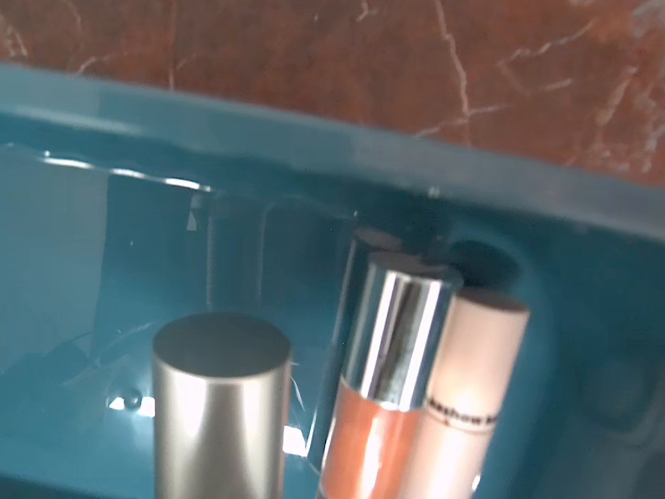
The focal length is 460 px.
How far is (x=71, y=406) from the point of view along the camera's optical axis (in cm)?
12.9

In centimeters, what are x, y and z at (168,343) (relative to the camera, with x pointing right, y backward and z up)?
(-2.6, -7.0, -1.4)

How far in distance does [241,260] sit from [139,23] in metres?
0.063

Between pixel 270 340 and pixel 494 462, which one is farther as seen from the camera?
pixel 494 462

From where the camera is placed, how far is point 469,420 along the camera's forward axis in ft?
0.422

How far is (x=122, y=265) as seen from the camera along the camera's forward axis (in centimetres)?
12.1

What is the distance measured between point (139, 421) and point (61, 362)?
30 millimetres

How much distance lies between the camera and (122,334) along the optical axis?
0.415 feet

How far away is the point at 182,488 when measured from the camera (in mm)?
69

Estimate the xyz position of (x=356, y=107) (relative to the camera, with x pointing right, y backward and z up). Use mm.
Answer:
(4, -127, 34)

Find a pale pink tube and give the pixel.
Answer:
(455, 419)

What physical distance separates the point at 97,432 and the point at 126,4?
117 millimetres

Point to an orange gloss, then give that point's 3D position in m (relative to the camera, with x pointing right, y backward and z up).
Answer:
(369, 433), at (0.008, -0.124, -0.044)

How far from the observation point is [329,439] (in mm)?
133

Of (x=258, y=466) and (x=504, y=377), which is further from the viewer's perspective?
(x=504, y=377)

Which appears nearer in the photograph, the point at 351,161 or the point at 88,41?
the point at 351,161

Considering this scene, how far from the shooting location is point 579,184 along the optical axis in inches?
2.66

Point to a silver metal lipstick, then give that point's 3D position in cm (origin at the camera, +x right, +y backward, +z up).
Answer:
(219, 419), at (-1.7, -6.6, -2.4)

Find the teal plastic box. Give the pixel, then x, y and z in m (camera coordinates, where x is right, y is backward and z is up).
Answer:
(212, 124), at (-0.015, -0.057, 0.015)

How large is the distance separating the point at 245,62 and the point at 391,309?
6.8cm

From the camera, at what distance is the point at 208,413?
0.066m
